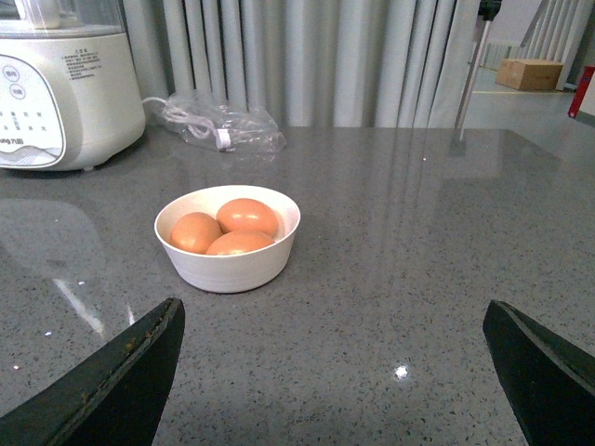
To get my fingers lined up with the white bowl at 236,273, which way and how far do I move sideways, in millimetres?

54 millimetres to the left

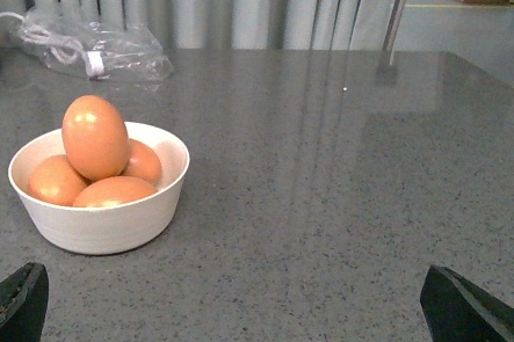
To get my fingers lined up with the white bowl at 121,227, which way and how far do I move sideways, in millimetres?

50 millimetres to the left

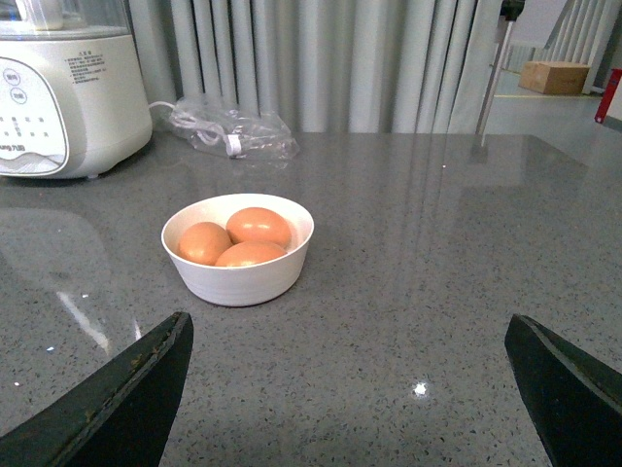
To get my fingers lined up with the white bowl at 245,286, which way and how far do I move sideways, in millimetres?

55 millimetres to the left

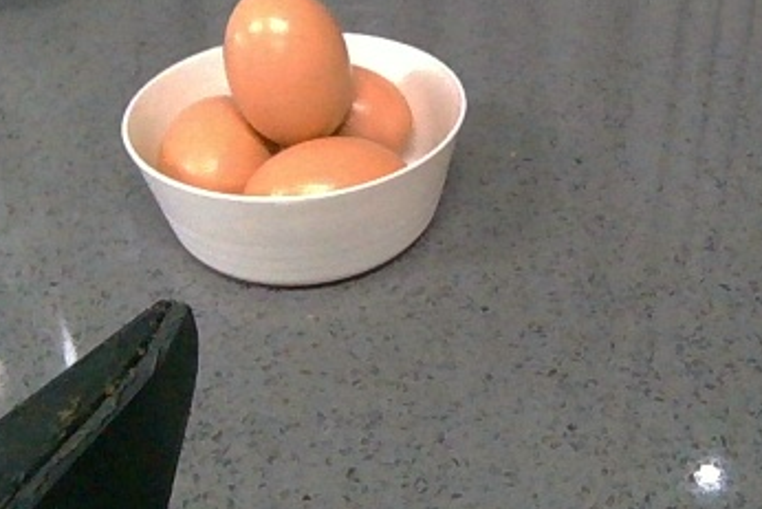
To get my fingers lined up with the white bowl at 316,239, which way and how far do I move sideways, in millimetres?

56 millimetres to the left

